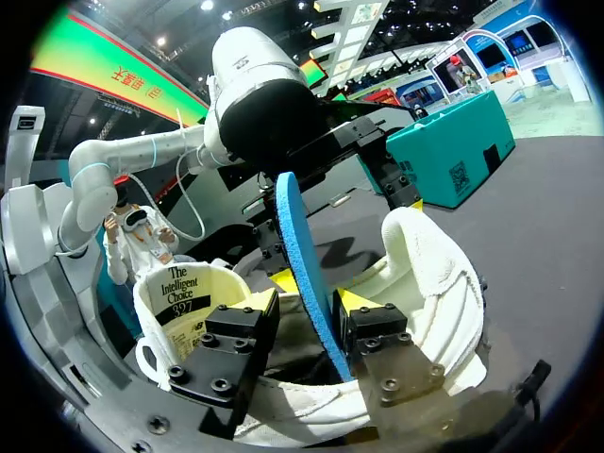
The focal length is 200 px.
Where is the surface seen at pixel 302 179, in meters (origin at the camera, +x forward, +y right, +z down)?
(0.158, -0.003, -0.030)

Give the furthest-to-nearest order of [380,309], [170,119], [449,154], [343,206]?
[170,119]
[343,206]
[449,154]
[380,309]

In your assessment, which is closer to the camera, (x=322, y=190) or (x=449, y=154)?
(x=449, y=154)

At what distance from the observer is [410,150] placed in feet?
0.983

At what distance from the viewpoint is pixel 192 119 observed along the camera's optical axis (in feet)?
16.513

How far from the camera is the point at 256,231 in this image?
167mm

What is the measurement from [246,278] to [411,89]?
775.6 cm

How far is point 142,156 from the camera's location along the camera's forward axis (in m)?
0.383

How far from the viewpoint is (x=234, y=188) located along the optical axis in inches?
99.24

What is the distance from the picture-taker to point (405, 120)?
2448mm

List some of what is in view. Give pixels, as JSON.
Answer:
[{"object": "insole", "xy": [300, 247]}]

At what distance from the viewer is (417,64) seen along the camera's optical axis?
5.354 meters

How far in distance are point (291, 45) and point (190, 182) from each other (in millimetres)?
5557

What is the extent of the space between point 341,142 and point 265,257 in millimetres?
106

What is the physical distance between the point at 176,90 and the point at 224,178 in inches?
180.13

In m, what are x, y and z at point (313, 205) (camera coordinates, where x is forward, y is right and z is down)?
(2.558, 0.095, -0.158)

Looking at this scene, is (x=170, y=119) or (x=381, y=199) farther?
(x=170, y=119)

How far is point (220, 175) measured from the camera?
8.221 ft
